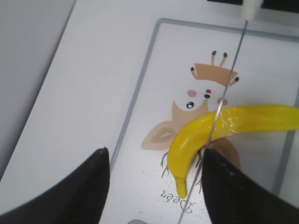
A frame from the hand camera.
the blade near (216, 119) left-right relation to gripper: right
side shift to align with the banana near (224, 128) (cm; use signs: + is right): 8.8
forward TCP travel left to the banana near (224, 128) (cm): 15.5
